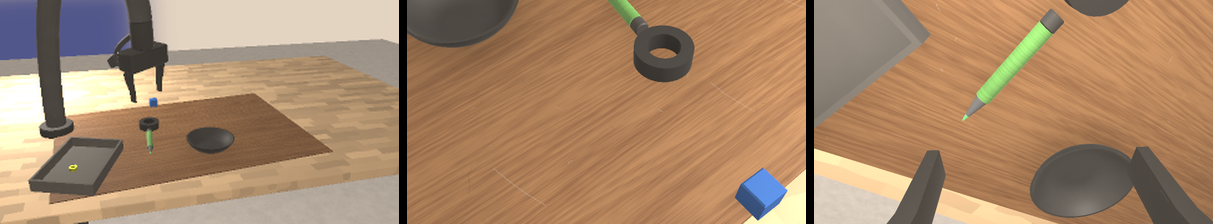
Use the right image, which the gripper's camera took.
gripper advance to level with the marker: 111 millimeters
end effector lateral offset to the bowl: Right 79 millimeters
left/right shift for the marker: Left 6 millimeters
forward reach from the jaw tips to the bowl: 123 millimeters
